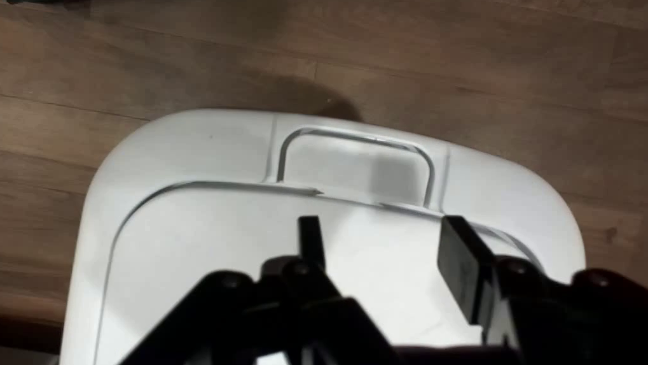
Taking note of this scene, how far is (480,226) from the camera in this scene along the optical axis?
0.861 ft

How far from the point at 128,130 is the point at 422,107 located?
500mm

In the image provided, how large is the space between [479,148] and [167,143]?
0.672 metres

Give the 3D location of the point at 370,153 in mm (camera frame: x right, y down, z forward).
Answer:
(25, -16, 258)

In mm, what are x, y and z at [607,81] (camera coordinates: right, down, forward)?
(478, -169, 825)

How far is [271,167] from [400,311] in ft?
0.355

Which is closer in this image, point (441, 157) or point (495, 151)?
point (441, 157)

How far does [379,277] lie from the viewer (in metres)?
0.259

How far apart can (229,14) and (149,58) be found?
5.99 inches

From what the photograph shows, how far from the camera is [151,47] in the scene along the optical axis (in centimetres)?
76.7

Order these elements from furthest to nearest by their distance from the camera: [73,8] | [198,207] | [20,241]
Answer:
[20,241] → [73,8] → [198,207]

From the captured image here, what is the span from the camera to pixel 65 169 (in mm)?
789

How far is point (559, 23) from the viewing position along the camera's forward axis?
2.645 ft

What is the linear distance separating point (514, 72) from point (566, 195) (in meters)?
0.236

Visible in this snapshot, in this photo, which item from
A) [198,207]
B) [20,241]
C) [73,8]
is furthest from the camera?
[20,241]

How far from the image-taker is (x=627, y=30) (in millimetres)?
818

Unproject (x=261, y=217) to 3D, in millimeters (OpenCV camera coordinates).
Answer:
(-34, 19, 252)

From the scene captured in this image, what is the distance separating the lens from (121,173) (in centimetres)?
25.0

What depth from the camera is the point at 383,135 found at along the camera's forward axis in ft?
0.860

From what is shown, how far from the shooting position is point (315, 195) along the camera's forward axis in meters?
0.254

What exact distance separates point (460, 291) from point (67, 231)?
827 millimetres

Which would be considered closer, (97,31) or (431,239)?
(431,239)
